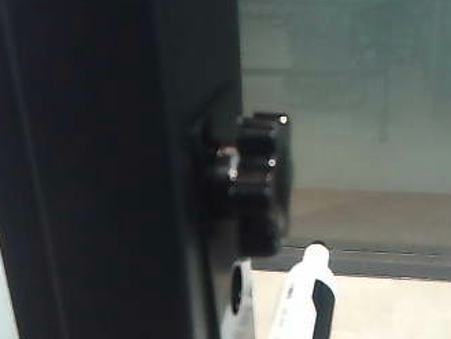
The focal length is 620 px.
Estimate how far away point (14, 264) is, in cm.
9.7
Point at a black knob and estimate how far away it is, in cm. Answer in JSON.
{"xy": [255, 168], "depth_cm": 8.9}
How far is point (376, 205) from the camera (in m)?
1.84
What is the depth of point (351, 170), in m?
1.80
